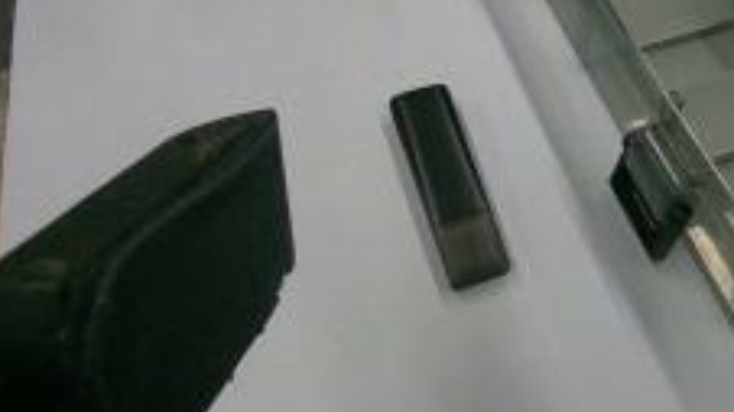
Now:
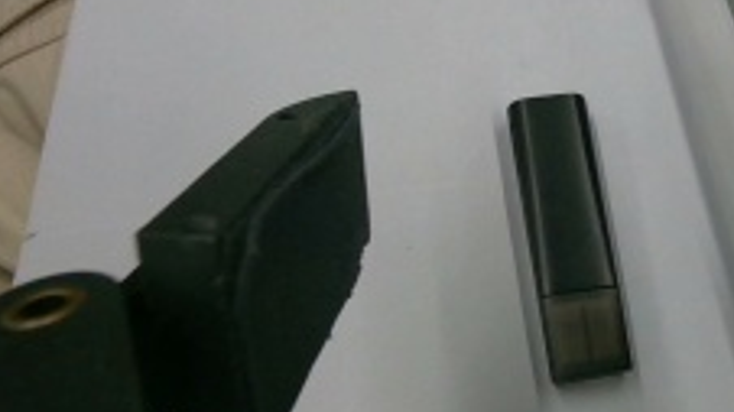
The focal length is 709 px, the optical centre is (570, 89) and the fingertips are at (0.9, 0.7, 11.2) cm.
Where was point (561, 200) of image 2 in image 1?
[439, 158]
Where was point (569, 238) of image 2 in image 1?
[449, 183]
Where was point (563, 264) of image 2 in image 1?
[446, 200]
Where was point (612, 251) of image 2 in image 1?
[482, 187]
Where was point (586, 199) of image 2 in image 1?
[458, 155]
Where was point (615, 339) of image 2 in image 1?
[494, 245]
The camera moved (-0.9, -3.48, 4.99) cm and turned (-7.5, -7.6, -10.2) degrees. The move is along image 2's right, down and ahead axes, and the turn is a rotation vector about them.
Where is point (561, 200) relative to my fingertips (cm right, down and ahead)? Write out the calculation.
In image 1: (439, 158)
Lens distortion: small
With the camera's turn undone = (439, 158) rotated by (7.5, 7.6, 10.2) degrees = (533, 49)
Disparity in y = 49 − 200 = -151 px
Pixels from centre = 49 − 89 = -40 px
Depth = (focal length × move down − pixels from centre × move ahead) / disparity = (709 × (-3.48) − (-40) × 4.99) / (-151) = (-2467.32 − (-199.6)) / (-151) = -2267.72 / (-151) = 15.0 cm
Right of the camera = (x − centre x) × depth / focal length = (561 − 570) × 15.0 / 709 = -0.2 cm
Down from the camera = (y − centre y) × depth / focal length = (200 − 89) × 15.0 / 709 = 2.3 cm
From the fingertips = (right, down, depth) − fingertips = (-0.2, 2.3, 15.0) − (0.9, 0.7, 11.2) = (-1.1, 1.6, 3.8) cm
Would closing now pinch that exact spot? no
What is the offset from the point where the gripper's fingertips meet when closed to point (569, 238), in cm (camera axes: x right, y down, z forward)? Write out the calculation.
In image 1: (449, 183)
Lens distortion: small
With the camera's turn undone = (449, 183) rotated by (7.5, 7.6, 10.2) degrees = (538, 75)
Disparity in y = 75 − 238 = -163 px
Pixels from centre = 75 − 89 = -14 px
Depth = (focal length × move down − pixels from centre × move ahead) / disparity = (709 × (-3.48) − (-14) × 4.99) / (-163) = (-2467.32 − (-69.86)) / (-163) = -2397.46 / (-163) = 14.7 cm
Right of the camera = (x − centre x) × depth / focal length = (569 − 570) × 14.7 / 709 = 0.0 cm
Down from the camera = (y − centre y) × depth / focal length = (238 − 89) × 14.7 / 709 = 3.1 cm
From the fingertips = (right, down, depth) − fingertips = (0.0, 3.1, 14.7) − (0.9, 0.7, 11.2) = (-0.9, 2.4, 3.5) cm
Would closing now pinch that exact spot? no
